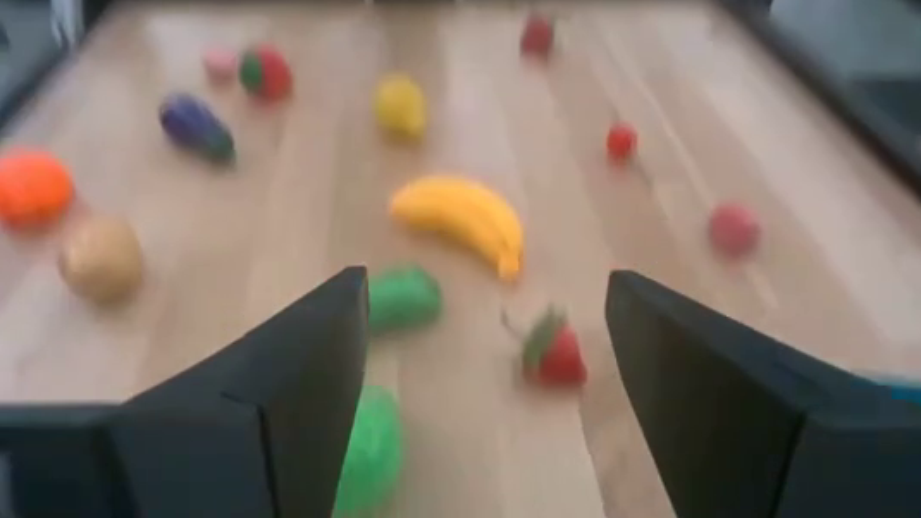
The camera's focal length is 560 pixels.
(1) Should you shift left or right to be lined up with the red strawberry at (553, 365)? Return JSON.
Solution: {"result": "right"}
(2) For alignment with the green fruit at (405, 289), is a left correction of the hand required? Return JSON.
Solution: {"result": true}
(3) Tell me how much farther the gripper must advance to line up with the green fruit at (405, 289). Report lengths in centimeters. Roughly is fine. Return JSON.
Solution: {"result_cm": 18}
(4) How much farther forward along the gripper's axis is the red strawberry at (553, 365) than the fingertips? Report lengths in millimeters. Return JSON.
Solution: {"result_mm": 144}
